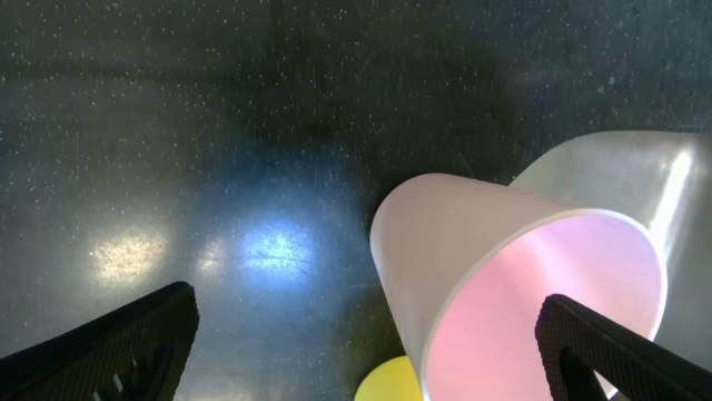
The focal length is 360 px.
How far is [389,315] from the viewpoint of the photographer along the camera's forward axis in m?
0.185

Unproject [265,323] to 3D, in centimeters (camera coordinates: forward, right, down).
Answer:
(16.5, -3.8, 5.6)

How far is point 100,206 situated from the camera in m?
0.131

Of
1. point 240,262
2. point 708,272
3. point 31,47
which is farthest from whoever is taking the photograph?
point 708,272

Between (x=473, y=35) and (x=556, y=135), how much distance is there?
7.0 centimetres

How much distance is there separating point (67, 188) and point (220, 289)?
0.221 ft

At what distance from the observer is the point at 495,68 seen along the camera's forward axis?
165 mm

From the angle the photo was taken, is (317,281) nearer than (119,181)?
No

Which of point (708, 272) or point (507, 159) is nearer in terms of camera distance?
point (507, 159)

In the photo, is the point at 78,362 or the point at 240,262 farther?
the point at 240,262

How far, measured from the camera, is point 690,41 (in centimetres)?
19.4

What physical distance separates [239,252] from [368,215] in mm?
59

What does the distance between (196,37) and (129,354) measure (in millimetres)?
105

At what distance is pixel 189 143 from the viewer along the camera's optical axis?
0.135 meters

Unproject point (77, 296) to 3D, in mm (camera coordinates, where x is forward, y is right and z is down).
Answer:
(138, -104, 37)

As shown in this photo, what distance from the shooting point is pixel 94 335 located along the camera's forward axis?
0.220ft

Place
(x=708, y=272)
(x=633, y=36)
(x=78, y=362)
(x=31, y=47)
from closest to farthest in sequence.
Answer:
(x=78, y=362), (x=31, y=47), (x=633, y=36), (x=708, y=272)

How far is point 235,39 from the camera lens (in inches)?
5.15

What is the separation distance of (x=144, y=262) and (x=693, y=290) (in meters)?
0.361

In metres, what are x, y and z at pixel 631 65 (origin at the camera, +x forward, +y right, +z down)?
(0.186, 0.147, -0.071)

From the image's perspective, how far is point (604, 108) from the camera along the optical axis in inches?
7.42

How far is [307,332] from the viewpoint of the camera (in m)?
0.173

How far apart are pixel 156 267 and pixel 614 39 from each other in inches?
9.36
